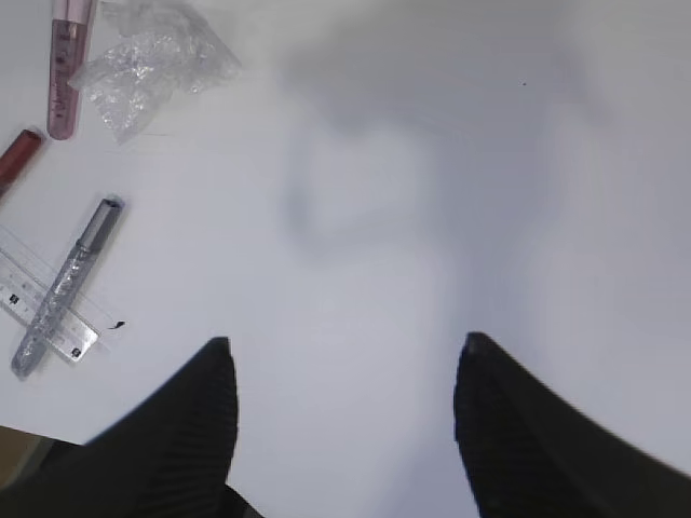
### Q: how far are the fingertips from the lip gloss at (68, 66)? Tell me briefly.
The lip gloss at (68, 66) is 285 mm away.

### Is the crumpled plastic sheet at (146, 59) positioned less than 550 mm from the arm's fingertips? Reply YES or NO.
YES

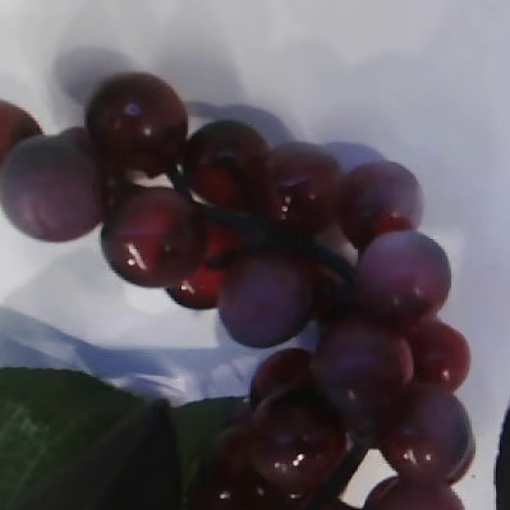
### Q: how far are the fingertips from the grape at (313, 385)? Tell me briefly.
The grape at (313, 385) is 9 mm away.

